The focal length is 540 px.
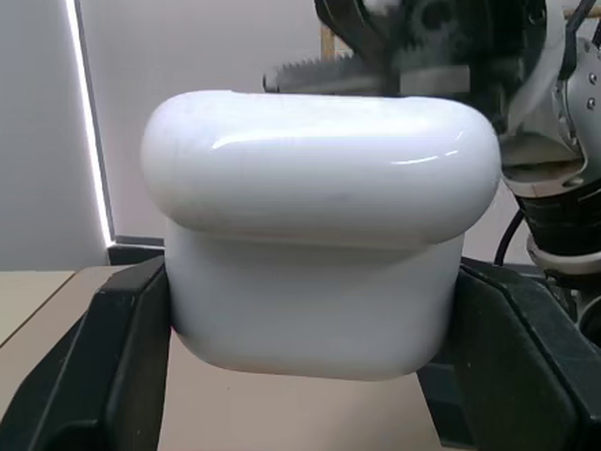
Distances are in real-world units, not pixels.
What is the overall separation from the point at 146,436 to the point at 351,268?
40mm

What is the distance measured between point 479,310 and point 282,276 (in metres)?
0.031

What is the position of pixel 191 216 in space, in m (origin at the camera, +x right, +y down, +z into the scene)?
(-0.016, -0.001, 0.076)

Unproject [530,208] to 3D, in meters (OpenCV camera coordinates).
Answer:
(0.123, -0.009, 0.299)

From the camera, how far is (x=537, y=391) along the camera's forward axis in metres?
0.066

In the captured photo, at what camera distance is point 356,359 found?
9.2cm

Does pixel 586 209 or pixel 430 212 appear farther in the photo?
pixel 586 209

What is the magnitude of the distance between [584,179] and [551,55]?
0.404ft

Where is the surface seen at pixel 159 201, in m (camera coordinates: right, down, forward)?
(-0.020, -0.003, 0.077)

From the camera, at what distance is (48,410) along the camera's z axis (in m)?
0.059

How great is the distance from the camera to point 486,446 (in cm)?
7.8

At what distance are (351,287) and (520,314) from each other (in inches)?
0.97

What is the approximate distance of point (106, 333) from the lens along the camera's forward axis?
2.74 inches

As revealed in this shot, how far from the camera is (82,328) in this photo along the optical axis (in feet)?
0.231

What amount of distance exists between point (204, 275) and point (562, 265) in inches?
10.80

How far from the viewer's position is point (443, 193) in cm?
7.3

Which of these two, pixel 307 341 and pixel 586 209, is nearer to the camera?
pixel 307 341

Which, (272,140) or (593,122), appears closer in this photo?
(272,140)

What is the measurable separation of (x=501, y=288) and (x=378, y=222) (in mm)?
24

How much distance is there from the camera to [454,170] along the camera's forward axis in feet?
0.240

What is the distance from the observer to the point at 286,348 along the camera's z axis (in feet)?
0.300
